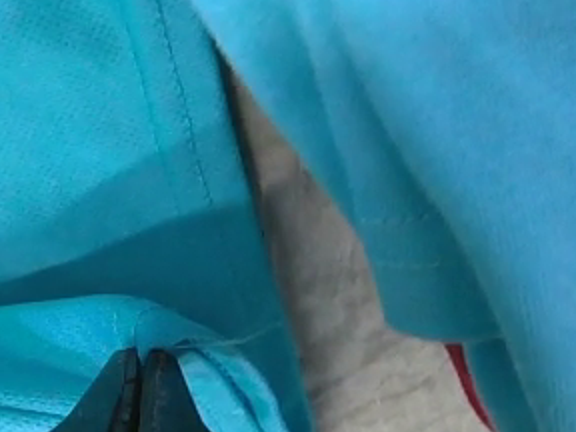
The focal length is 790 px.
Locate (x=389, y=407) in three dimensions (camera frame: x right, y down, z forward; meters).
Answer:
(0.027, 0.052, 0.218)

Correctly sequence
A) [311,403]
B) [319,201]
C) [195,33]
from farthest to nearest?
[311,403] → [319,201] → [195,33]

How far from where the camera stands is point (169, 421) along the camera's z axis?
0.102 m

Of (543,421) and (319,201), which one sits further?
(319,201)

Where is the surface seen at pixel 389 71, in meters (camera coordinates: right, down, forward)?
(0.010, -0.015, 0.083)

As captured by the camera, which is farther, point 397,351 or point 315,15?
point 397,351

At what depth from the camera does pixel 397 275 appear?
3.93 inches

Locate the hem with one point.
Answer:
(141,323)

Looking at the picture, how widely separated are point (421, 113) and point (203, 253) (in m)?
0.116

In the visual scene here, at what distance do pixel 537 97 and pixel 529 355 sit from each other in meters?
0.027

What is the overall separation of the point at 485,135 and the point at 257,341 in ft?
0.417

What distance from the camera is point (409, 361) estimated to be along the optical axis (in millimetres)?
212

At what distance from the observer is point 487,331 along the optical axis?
0.319 feet

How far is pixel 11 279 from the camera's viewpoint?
0.642 feet

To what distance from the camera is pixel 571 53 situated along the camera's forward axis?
8.4cm

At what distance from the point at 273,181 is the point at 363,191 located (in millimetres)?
98

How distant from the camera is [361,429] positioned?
22.0cm

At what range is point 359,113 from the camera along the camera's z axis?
3.51 inches
